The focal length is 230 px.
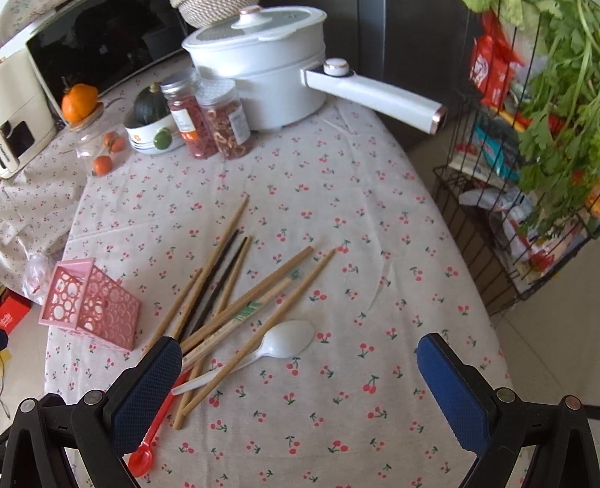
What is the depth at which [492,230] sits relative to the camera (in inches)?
15.80

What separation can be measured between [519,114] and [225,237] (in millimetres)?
419

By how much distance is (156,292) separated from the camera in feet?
1.003

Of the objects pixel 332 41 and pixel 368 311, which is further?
pixel 332 41

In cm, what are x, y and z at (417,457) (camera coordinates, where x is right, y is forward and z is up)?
(10.4, 18.1, -18.4)

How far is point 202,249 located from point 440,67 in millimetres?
798

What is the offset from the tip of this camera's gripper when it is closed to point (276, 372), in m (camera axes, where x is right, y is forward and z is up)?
(-0.025, 0.118, -0.079)

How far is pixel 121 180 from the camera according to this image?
1.388 ft

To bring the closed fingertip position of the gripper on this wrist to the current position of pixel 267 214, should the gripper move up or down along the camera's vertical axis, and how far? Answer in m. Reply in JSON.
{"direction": "up", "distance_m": 0.085}

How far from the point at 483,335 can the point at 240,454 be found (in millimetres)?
269

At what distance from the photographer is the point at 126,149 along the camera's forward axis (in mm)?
474

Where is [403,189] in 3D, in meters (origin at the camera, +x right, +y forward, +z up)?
(0.136, 0.346, 0.085)

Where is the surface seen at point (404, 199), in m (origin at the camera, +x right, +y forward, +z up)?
(0.134, 0.336, 0.068)

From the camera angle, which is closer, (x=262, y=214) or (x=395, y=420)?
(x=395, y=420)

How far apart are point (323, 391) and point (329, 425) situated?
3.4cm

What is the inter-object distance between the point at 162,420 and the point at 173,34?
722 millimetres

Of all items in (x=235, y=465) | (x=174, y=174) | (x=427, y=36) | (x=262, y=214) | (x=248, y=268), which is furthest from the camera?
(x=427, y=36)

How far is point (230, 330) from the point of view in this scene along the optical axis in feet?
0.892

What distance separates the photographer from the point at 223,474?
192 millimetres

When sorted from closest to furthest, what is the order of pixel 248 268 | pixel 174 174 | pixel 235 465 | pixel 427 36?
pixel 235 465 < pixel 248 268 < pixel 174 174 < pixel 427 36

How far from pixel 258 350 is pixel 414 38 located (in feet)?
2.298

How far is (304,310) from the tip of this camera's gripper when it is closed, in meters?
0.151

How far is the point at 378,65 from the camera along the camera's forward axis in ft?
1.587

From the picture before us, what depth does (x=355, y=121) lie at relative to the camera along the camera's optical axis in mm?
429

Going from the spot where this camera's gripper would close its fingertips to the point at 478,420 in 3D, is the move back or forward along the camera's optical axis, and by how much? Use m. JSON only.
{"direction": "back", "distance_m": 0.072}

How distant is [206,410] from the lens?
23.1 cm

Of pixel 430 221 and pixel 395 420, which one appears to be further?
pixel 430 221
